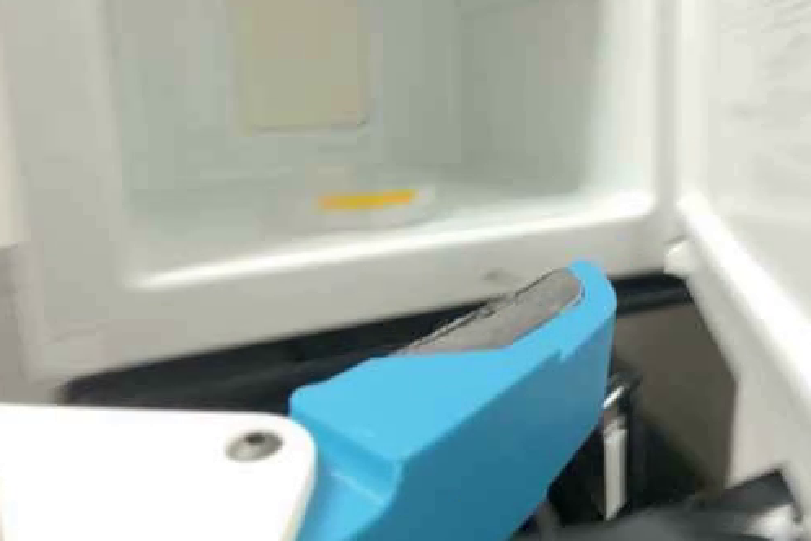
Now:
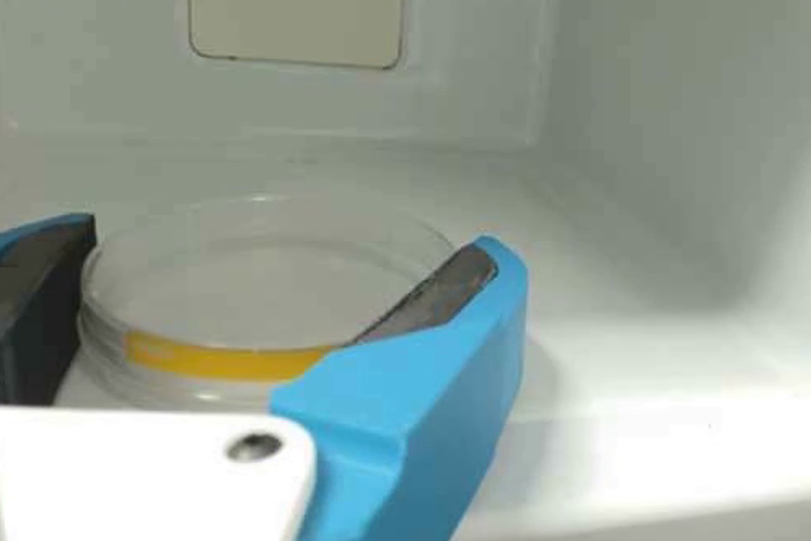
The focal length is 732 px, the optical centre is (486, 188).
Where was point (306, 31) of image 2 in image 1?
[310, 109]
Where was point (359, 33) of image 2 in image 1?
[342, 106]
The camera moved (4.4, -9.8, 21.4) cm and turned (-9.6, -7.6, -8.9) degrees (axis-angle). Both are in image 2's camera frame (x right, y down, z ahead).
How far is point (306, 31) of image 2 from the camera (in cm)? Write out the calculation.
Same point in image 1: (310, 109)
Lens distortion: small
Corrected for the turn = (310, 109) rotated by (9.6, 7.6, 8.9) degrees = (430, -35)
Shift in x = 430 - 306 = 124 px
Pixels from centre = 430 - 486 = -56 px
Depth = (focal length · move right - pixels from centre · move ahead) / shift = (732 · 4.4 - (-56) · 21.4) / 124 = (3220.8 - (-1198.4)) / 124 = 4419.2 / 124 = 35.6 cm
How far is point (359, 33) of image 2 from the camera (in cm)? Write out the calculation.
Same point in image 1: (342, 106)
Lens distortion: small
Corrected for the turn = (342, 106) rotated by (9.6, 7.6, 8.9) degrees = (462, -34)
Shift in x = 462 - 359 = 103 px
Pixels from centre = 462 - 486 = -24 px
Depth = (focal length · move right - pixels from centre · move ahead) / shift = (732 · 4.4 - (-24) · 21.4) / 103 = (3220.8 - (-513.6)) / 103 = 3734.4 / 103 = 36.3 cm
